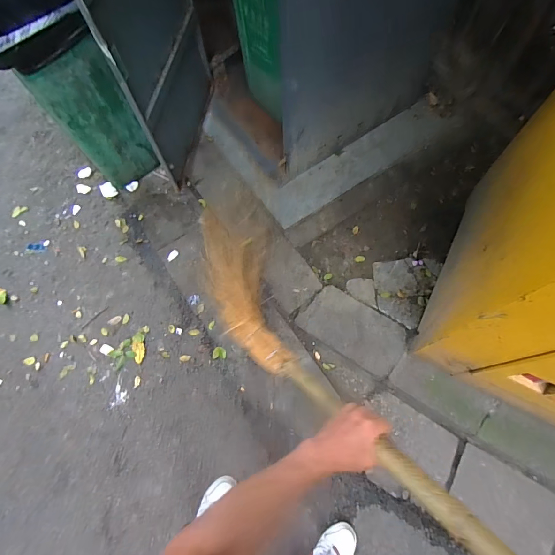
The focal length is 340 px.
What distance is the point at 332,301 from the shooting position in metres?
1.294

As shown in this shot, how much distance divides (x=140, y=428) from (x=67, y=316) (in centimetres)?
54.3

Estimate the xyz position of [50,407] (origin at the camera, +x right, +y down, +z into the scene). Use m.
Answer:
(-0.818, 0.470, 1.219)

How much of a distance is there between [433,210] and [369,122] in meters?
0.472

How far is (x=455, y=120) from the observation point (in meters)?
1.568

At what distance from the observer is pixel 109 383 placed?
125.0cm

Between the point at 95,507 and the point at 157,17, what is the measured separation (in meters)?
1.630

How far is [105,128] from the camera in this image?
1.338 meters

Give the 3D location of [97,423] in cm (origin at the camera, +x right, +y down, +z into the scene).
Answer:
(-63.7, 52.1, 119.9)

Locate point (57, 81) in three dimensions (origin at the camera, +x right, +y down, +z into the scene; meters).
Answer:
(-0.723, -0.642, 1.114)

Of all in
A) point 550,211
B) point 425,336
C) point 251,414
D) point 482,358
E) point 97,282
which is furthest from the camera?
point 97,282

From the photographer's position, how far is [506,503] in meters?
1.135

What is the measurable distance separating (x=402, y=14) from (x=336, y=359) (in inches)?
47.53

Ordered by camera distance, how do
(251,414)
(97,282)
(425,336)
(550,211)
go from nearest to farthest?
(550,211), (425,336), (251,414), (97,282)

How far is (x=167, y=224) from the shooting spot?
60.16 inches

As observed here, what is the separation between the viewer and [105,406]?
1.220m

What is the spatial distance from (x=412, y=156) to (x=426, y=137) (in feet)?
0.413

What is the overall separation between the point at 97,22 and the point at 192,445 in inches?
50.51

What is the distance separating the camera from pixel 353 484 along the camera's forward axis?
3.715 ft

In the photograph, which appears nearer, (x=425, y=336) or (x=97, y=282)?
(x=425, y=336)

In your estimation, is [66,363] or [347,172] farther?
[347,172]

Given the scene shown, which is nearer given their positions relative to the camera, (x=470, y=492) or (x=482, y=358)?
(x=482, y=358)

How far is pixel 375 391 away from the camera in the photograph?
4.114 ft
